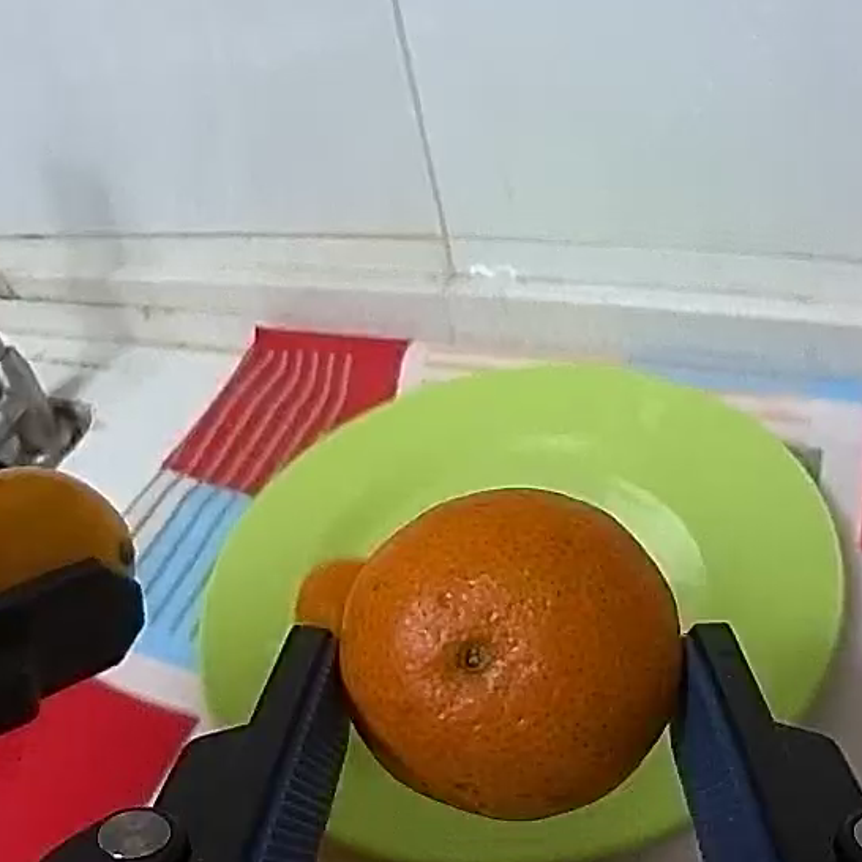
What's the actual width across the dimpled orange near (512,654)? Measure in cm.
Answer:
The physical width of the dimpled orange near (512,654) comes out to 3.8 centimeters.
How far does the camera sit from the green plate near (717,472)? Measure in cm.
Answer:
The distance between the lens and the green plate near (717,472) is 34.4 centimeters.
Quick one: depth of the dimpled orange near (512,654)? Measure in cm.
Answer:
From the viewpoint of this photo, the dimpled orange near (512,654) is 9.9 centimeters away.
